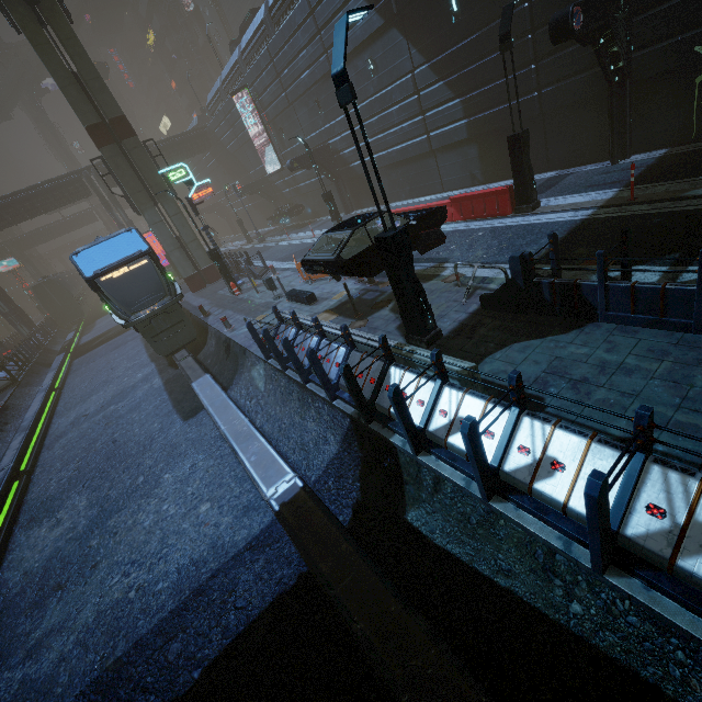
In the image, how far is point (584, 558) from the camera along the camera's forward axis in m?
3.36

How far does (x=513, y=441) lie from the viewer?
4.12m

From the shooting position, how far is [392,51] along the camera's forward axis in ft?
58.3

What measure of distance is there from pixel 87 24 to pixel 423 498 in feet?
331

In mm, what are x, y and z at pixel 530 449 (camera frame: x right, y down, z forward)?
(2025, 1108, 3963)

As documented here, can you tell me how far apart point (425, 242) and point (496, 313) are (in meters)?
2.99

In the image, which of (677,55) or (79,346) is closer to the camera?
(677,55)

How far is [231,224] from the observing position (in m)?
50.6

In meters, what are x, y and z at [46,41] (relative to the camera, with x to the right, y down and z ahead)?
(-15.05, -15.33, 17.36)

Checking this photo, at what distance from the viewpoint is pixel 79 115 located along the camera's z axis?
18625 mm

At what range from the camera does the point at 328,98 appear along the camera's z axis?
22.9m

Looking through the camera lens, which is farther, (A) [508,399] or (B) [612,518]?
(A) [508,399]

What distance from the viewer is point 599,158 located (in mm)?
13781

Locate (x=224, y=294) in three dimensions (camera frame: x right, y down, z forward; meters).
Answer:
(-7.20, -3.21, 19.94)

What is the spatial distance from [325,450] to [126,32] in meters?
107

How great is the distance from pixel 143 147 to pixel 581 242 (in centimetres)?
2317

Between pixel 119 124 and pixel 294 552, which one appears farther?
pixel 119 124

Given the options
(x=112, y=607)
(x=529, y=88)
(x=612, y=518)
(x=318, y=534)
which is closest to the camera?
(x=612, y=518)

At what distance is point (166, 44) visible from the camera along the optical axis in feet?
184

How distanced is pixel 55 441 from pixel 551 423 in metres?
17.7

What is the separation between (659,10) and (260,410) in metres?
16.7

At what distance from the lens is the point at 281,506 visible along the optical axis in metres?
5.86

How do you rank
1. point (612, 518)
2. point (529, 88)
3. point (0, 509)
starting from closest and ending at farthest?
point (612, 518) < point (0, 509) < point (529, 88)
